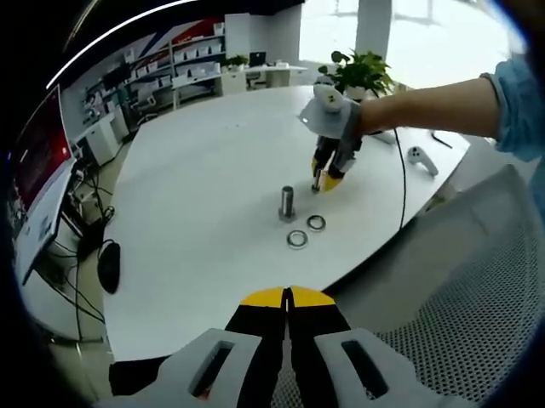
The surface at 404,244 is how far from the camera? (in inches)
The surface at 404,244 sits about 11.4 in away.
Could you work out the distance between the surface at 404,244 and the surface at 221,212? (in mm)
Close to 368 mm.
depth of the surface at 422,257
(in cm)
Looks like 26.1 cm.
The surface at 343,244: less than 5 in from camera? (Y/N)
N
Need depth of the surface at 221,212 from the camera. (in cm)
That's 34.2 cm.
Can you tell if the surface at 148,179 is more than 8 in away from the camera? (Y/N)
Y
